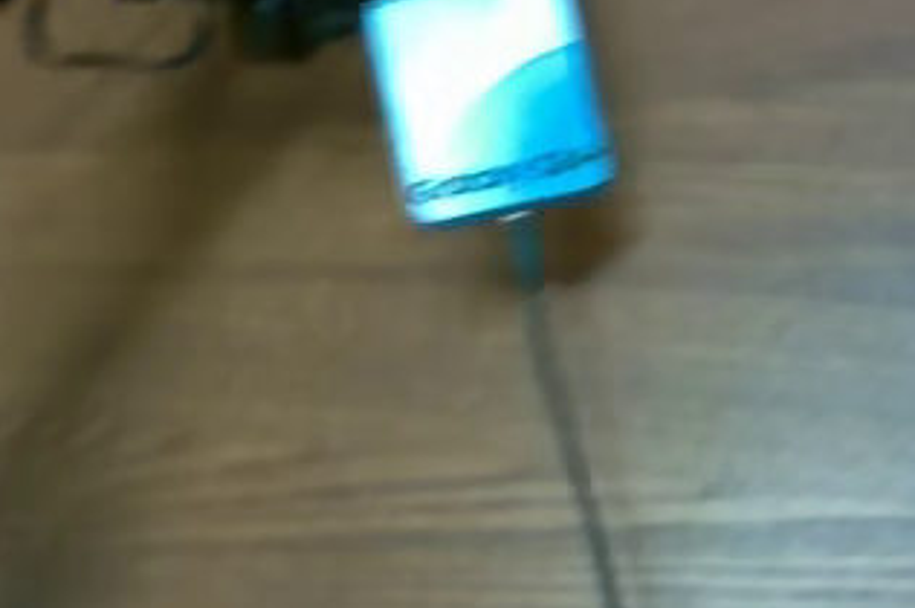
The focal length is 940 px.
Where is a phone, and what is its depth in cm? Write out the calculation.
Location: (485, 76)
Edges: (383, 102), (589, 54)
Span in the image = sqrt((589 - 383)**2 + (102 - 54)**2) = 212 px
Physical span ~ 7.7 cm
Depth = focal length * physical span / span in the image = 940 * 7.7 / 212 = 34.1 cm
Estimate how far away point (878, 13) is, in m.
0.368
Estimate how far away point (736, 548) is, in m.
0.352
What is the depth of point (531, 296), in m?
0.410
